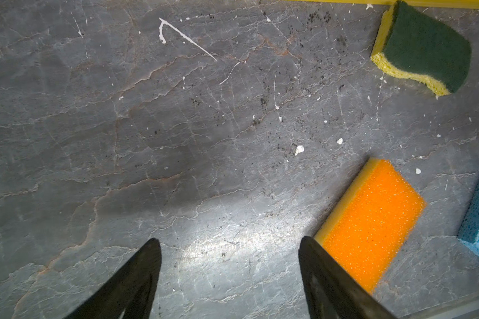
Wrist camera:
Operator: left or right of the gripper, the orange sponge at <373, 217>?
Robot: Right
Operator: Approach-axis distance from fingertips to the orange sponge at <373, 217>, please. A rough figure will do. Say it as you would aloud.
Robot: Eight centimetres
